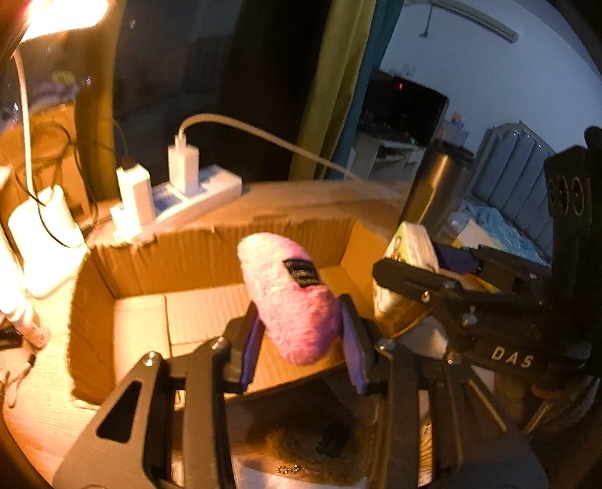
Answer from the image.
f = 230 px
Between the cardboard box at (181, 260) and the surface at (104, 205), the distance is 227 mm.
The vector from the surface at (353, 166) to the pink plush at (292, 297) has a length of 1145 mm.
Relative to the camera, the pink plush at (292, 297) sits at a depth of 94 mm.
In camera coordinates, the surface at (353, 166) has a depth of 1120 mm.
Between the cardboard box at (181, 260) and the surface at (104, 205), the nearer to the camera turns out to be the cardboard box at (181, 260).
